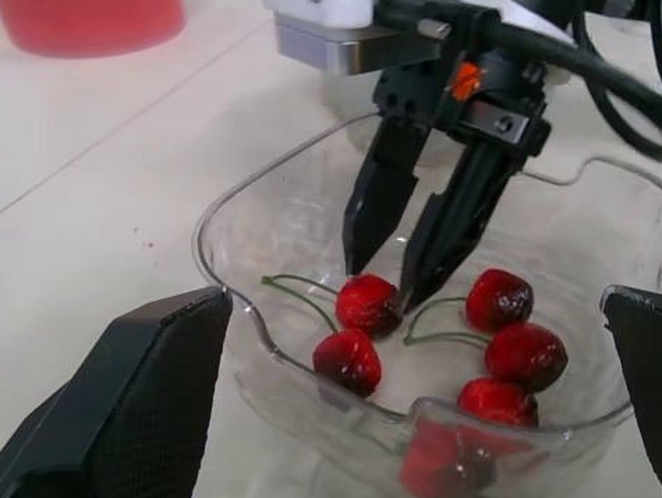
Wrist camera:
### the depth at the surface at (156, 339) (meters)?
It's 0.073 m away.

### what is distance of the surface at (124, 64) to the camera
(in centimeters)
Looks like 50.5 cm.

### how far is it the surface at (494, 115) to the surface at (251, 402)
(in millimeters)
Straight line: 142 mm.

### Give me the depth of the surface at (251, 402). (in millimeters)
I'd say 219 mm.

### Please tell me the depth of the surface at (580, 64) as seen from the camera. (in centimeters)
Roughly 14.5 cm.

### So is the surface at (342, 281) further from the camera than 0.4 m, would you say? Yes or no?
No.

